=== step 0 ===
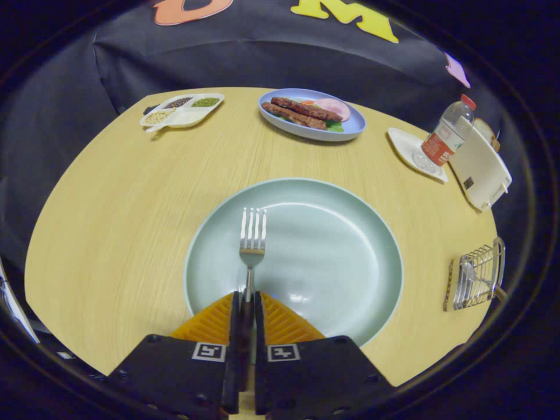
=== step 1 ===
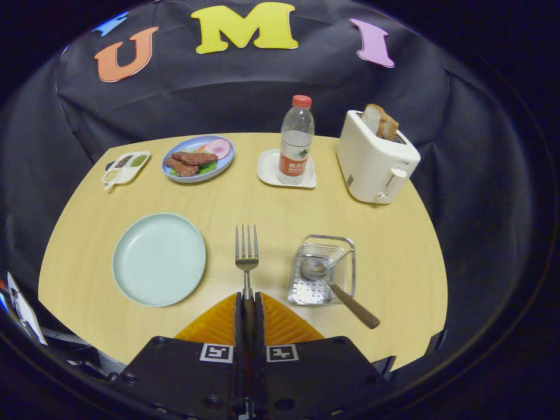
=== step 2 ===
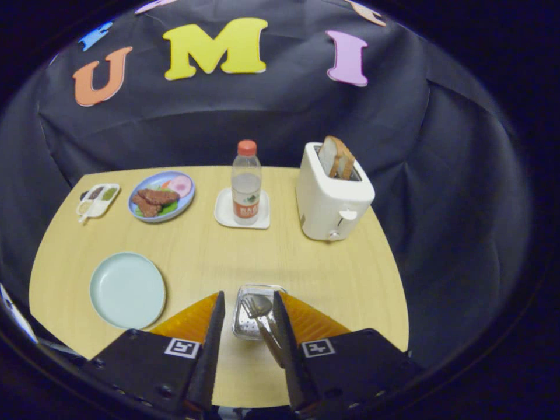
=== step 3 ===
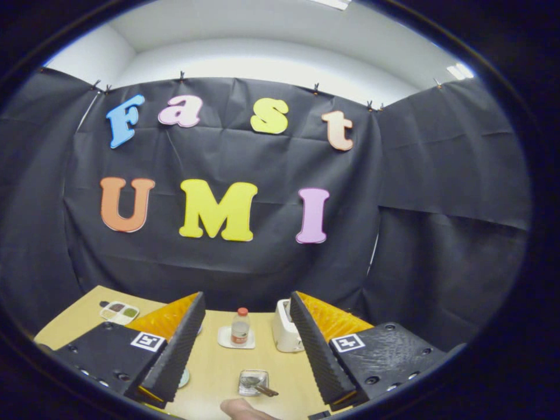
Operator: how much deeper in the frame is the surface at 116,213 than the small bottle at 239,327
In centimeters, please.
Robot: 21.1
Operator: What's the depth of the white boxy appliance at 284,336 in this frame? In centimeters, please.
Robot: 46.7
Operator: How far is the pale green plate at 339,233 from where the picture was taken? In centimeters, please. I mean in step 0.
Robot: 19.7
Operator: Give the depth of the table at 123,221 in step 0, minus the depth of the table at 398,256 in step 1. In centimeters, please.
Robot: -16.0
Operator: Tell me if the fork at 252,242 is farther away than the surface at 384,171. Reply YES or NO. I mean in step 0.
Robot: NO
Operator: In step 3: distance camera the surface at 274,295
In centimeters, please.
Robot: 88.8
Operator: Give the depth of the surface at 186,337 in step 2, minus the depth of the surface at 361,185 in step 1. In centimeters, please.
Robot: -31.7
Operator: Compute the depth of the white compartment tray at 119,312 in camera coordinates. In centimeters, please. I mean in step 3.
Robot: 44.2
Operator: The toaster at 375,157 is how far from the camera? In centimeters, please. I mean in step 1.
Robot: 31.1
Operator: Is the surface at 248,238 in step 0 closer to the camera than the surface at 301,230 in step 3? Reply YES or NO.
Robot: YES
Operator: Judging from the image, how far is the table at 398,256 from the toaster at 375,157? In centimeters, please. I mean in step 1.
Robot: 23.7
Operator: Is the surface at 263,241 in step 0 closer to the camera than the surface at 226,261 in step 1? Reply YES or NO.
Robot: YES
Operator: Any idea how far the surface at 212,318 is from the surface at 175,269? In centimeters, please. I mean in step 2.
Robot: 32.2
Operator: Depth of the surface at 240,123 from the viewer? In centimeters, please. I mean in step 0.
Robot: 31.0
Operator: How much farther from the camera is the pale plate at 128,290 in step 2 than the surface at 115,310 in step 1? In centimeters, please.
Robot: 6.2
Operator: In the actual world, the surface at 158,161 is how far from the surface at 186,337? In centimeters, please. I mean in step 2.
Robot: 81.8
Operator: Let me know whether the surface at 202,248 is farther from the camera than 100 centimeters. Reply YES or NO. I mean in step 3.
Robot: NO
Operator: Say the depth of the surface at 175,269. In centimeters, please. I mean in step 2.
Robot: 34.5
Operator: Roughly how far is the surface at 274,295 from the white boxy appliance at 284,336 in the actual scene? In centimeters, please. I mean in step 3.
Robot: 42.7
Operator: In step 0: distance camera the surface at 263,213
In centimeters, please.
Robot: 19.7
